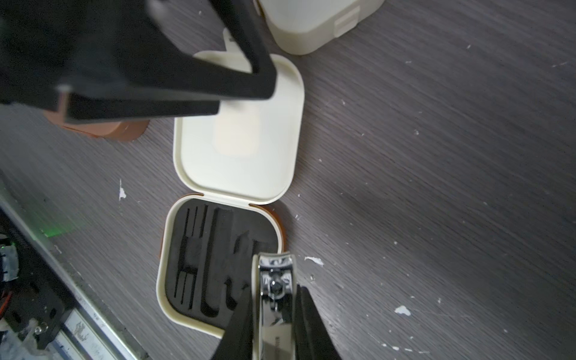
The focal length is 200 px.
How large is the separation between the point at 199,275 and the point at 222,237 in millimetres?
37

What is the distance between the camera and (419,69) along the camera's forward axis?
0.16m

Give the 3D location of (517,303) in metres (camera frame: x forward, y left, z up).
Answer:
(0.144, -0.169, -0.082)

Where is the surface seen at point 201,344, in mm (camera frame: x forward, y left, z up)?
(189, 74, -143)

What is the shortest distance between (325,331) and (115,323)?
0.827ft

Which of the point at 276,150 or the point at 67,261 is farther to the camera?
the point at 67,261

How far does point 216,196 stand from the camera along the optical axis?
175mm

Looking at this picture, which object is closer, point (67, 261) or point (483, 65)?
point (483, 65)

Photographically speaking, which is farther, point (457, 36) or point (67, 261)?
point (67, 261)

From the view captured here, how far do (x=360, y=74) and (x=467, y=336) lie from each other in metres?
0.20

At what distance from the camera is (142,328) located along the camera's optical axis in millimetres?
202

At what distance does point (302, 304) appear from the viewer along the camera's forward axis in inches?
3.14

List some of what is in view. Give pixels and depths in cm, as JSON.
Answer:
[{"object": "open cream case", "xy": [211, 225], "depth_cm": 17.6}]

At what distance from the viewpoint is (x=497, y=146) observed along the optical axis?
0.15 metres

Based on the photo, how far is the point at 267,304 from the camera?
3.09 inches

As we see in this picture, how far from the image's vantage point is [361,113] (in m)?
0.17

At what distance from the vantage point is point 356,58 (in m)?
0.17

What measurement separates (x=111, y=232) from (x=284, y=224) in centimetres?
18.4
